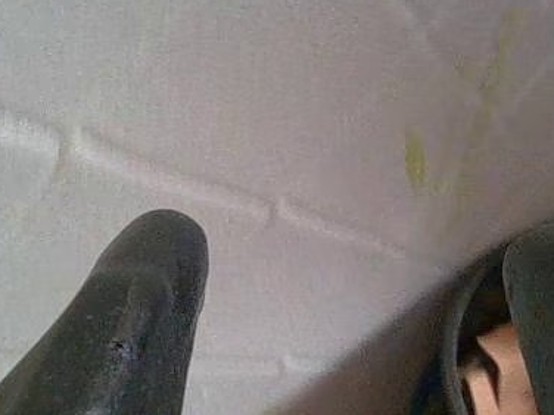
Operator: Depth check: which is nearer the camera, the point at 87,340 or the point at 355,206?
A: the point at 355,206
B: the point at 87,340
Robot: B
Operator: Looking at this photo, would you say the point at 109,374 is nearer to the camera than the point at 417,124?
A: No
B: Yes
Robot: B
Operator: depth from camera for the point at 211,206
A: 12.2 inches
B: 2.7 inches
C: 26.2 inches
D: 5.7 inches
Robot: A
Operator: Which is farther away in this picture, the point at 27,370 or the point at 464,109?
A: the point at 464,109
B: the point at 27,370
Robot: A
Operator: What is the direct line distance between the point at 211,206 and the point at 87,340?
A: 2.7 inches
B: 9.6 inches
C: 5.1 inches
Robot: B
